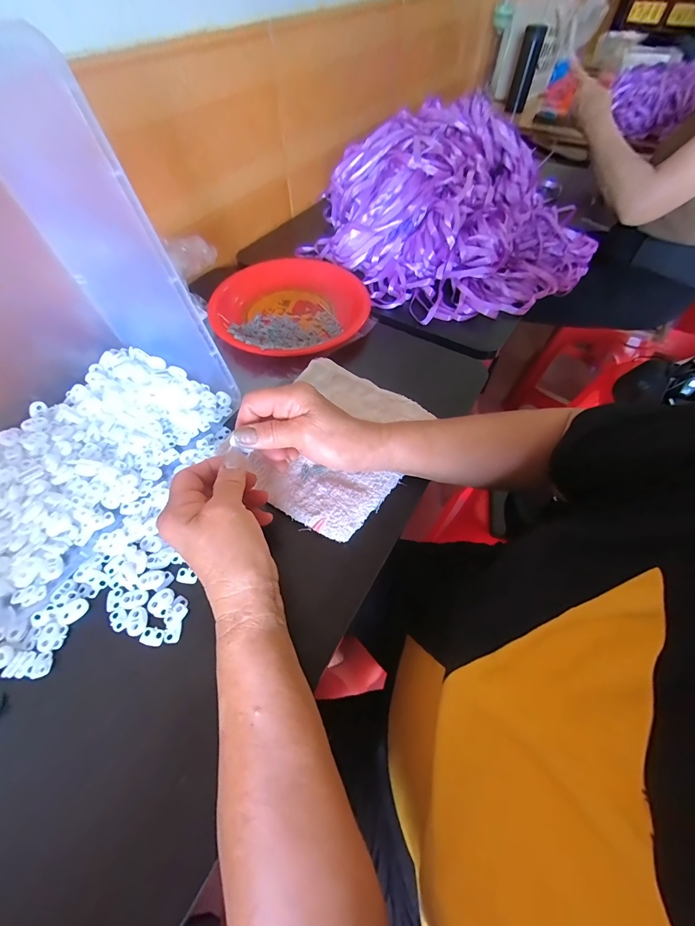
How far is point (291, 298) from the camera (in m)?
0.50
